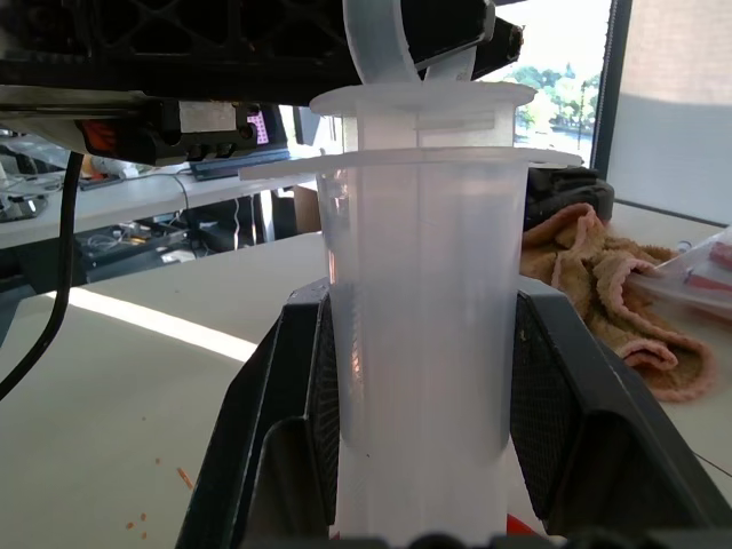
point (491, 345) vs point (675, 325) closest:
point (491, 345)
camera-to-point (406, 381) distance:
0.08 m
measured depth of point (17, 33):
0.08 m
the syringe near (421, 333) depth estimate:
0.08 m
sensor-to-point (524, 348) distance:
0.08 m
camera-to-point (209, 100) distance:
0.08 m
